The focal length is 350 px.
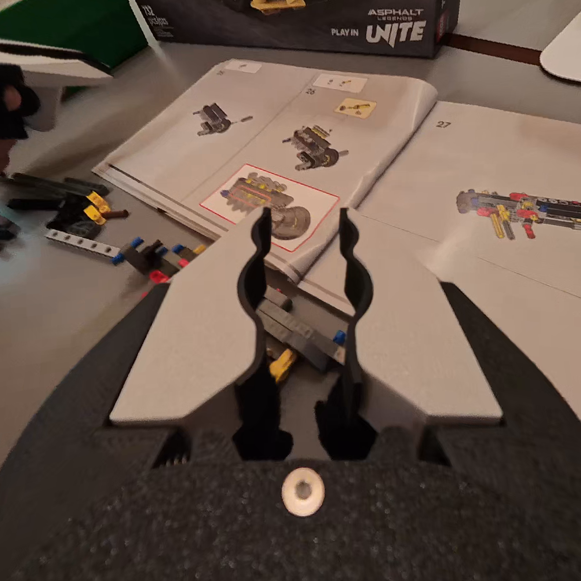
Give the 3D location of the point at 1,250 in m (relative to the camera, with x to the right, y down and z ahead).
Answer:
(-0.247, -0.039, 0.320)

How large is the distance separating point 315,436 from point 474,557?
138 millimetres

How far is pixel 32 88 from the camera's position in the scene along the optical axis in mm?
274

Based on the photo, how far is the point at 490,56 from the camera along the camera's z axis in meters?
0.270

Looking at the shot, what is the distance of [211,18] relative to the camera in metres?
0.378

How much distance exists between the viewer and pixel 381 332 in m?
0.080

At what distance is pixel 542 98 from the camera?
234mm

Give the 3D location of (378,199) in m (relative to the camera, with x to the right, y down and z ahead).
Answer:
(0.061, -0.064, 0.228)

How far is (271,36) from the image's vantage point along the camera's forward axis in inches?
14.01

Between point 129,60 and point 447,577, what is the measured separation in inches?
23.11

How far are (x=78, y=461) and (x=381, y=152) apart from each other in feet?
0.774

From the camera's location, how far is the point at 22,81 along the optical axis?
0.258 meters

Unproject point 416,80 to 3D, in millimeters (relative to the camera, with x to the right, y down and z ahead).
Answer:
(102, -169, 256)

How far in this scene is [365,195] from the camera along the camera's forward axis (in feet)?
0.751

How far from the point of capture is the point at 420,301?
87 millimetres
